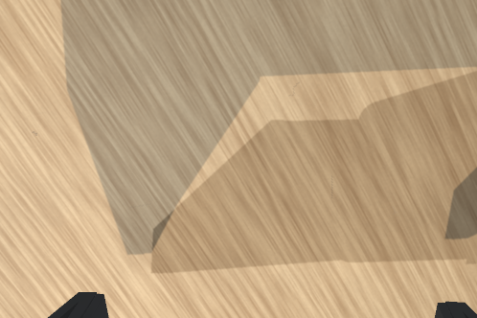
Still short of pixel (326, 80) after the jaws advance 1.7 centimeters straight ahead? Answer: yep
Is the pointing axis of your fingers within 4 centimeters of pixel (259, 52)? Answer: nope
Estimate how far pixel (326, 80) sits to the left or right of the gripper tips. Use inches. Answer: right 0.5 inches
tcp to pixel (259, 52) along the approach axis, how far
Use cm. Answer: 3.2 centimeters
